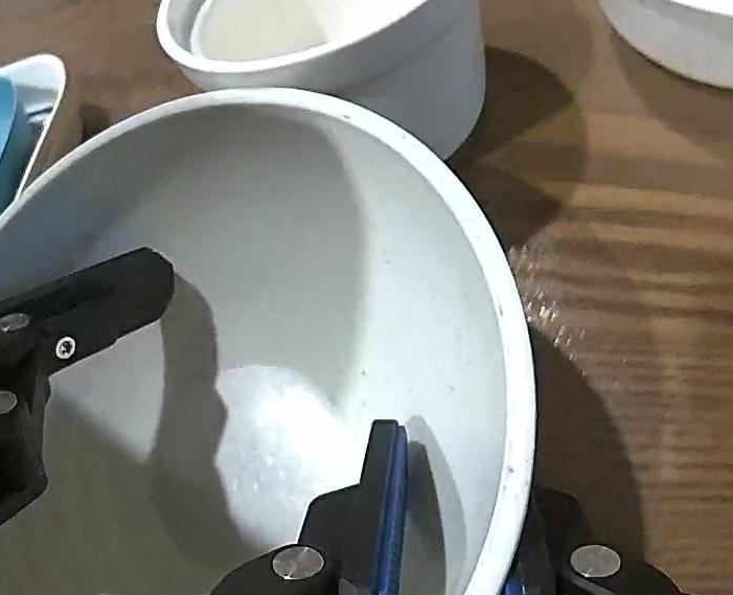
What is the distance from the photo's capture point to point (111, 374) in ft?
0.511

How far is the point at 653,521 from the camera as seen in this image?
0.123m

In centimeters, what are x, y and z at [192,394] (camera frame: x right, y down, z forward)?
(-4.5, 2.5, 16.2)

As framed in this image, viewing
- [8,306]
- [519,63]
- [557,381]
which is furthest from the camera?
[519,63]

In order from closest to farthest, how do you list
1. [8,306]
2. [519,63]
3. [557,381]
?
[8,306]
[557,381]
[519,63]

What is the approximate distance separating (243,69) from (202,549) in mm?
117

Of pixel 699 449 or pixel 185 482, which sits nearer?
pixel 699 449

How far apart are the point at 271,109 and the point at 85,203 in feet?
0.182

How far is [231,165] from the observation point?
0.144 meters

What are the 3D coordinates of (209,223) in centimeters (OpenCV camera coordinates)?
(-3.8, -1.8, 15.3)

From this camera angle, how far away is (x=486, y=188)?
0.174 metres

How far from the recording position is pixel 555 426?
0.140m

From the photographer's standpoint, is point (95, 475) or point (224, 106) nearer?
point (224, 106)

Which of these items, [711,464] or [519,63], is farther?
[519,63]

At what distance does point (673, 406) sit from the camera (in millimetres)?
132

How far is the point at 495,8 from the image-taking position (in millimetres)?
207

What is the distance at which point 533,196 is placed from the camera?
0.169 metres

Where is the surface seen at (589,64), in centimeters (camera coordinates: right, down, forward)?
(6.9, -7.3, 18.4)

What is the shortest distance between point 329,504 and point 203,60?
0.109 meters

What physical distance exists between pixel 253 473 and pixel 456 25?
0.397ft

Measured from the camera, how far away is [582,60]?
18.5 cm

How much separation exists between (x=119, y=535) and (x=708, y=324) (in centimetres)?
15.8

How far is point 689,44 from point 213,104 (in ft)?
0.388
